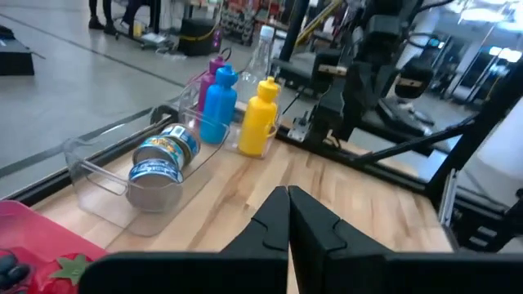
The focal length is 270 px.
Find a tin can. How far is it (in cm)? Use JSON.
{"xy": [153, 195], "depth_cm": 40.2}
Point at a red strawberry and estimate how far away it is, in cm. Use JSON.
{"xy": [57, 276], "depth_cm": 25.7}
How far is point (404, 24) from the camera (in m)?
0.395
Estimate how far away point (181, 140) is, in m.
0.503
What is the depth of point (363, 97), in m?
0.407
